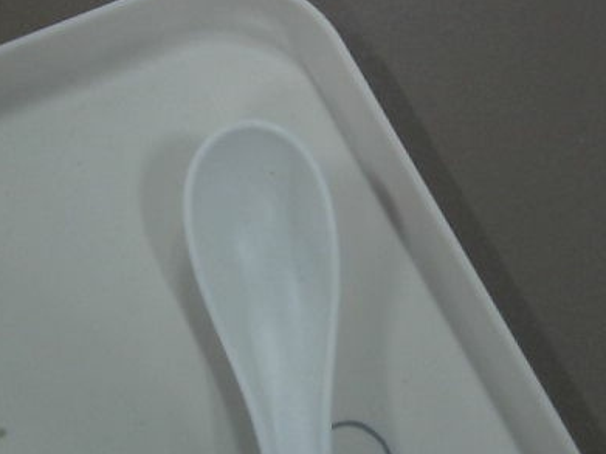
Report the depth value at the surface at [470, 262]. Around 7.6 inches.
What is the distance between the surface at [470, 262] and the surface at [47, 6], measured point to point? Around 5.4 inches.
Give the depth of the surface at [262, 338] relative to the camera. Around 6.7 inches.
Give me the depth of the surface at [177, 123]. Around 7.7 inches.
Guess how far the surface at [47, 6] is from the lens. Around 8.0 inches.
